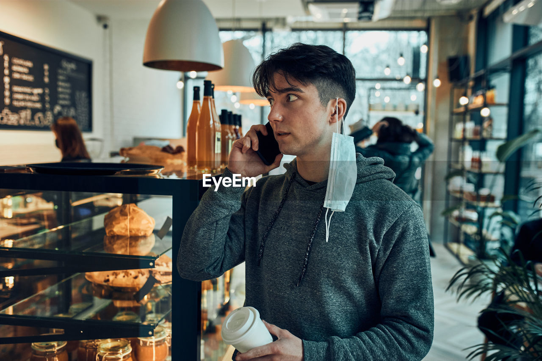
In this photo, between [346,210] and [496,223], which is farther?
[496,223]

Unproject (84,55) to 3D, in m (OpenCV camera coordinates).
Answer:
(-2.36, -1.58, 5.22)

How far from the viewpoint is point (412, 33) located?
645cm

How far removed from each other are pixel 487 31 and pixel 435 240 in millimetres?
3030

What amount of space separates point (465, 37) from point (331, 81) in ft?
20.2

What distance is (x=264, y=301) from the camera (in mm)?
1088

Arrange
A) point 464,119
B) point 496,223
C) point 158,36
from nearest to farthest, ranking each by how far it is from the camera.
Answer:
point 158,36 → point 496,223 → point 464,119

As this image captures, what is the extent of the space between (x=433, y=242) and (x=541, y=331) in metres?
5.09

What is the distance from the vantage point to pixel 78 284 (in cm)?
128

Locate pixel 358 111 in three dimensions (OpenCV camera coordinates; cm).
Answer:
(138, -109, 654)

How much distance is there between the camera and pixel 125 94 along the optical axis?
19.2 feet

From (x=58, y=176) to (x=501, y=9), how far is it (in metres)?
5.49

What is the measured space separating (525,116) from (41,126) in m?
5.23

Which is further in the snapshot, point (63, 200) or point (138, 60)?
point (138, 60)

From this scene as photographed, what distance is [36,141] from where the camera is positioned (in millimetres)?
4410

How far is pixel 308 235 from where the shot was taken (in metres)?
1.00

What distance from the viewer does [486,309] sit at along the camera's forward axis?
6.40 feet

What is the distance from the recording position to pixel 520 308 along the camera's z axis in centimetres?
224

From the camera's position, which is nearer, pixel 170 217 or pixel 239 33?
pixel 170 217

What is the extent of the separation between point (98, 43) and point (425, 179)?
5.63 m

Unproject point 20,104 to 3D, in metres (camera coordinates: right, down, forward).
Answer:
(-2.54, -0.77, 4.18)

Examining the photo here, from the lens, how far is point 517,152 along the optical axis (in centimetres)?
444

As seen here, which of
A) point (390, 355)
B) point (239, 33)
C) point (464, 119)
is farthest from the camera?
point (239, 33)
